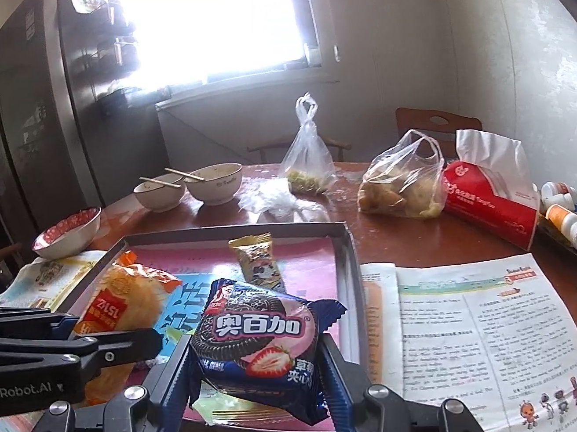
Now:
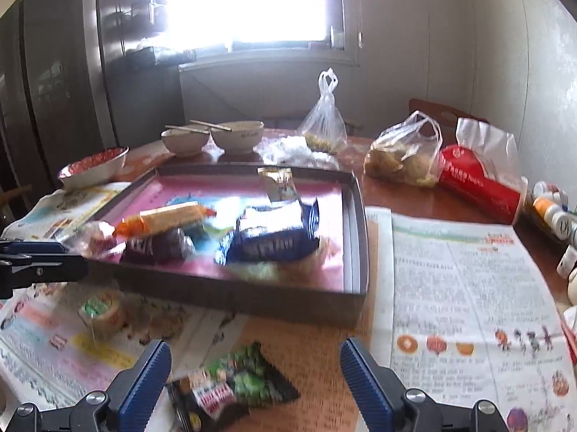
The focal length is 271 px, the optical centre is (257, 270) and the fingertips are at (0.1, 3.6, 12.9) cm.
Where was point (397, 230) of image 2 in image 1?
[405, 291]
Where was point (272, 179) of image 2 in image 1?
[246, 255]
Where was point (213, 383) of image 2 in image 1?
out of view
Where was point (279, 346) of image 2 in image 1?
out of view
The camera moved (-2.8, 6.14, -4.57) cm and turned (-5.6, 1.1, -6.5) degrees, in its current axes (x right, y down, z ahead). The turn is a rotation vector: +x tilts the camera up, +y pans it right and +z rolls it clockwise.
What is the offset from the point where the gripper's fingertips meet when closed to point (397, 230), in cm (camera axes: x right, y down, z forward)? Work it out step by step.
In image 1: (405, 291)
Lens distortion: too large to triangulate
Depth: about 29.4 cm
Right of the camera: about 17.0 cm
Down from the camera: about -4.9 cm
From the fingertips = (right, down, depth) - fingertips = (17.0, -4.9, 29.4) - (0.1, 3.6, 12.9) = (16.9, -8.5, 16.5) cm
If I closed now, would that point be between the fingertips? no
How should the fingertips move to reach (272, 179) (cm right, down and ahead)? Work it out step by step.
In image 1: (246, 255)
Lens distortion: too large to triangulate
Depth: about 27.8 cm
Right of the camera: about 1.6 cm
Down from the camera: about -9.7 cm
From the fingertips = (right, down, depth) - fingertips = (1.6, -9.7, 27.8) - (0.1, 3.6, 12.9) = (1.5, -13.3, 14.9) cm
If I closed now, would that point be between the fingertips? no
